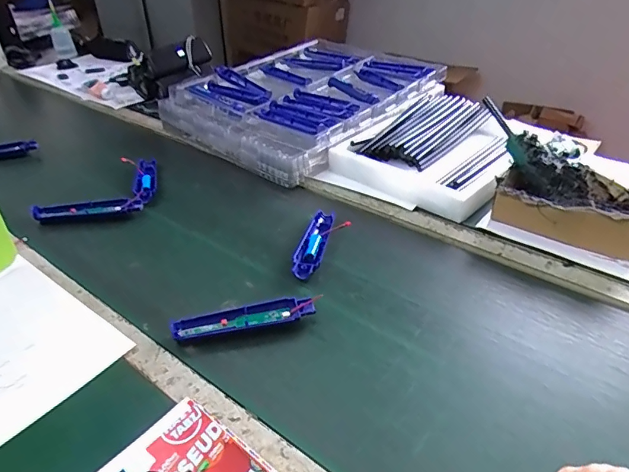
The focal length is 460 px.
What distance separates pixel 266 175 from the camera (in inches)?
35.01

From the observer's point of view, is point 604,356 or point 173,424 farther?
point 604,356

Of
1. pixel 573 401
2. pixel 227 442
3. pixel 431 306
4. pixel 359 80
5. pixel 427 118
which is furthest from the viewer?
pixel 359 80

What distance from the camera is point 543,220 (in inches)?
27.10

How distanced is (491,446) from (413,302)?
0.194 meters

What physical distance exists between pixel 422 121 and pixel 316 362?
650mm

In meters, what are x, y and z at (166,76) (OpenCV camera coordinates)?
(-0.413, -0.447, 1.301)

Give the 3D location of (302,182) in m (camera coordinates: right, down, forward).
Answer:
(-0.022, -0.100, 0.876)

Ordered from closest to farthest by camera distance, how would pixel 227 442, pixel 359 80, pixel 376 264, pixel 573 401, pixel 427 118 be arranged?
1. pixel 227 442
2. pixel 573 401
3. pixel 376 264
4. pixel 427 118
5. pixel 359 80

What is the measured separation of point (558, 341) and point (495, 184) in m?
0.294

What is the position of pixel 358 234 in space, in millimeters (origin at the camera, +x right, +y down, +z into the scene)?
(69, -2, 735)

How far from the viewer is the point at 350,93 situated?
111.6 centimetres

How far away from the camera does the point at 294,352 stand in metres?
0.549

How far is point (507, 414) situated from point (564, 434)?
0.183 feet

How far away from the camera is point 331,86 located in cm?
117.1

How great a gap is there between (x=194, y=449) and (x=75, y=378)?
178mm

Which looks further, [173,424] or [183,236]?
[183,236]

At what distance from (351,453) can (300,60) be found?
44.74 inches

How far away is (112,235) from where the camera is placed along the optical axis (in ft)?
2.515

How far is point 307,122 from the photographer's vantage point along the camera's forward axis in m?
0.980

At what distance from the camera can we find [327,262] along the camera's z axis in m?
0.663

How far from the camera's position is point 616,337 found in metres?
0.566

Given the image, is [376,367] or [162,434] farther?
[376,367]
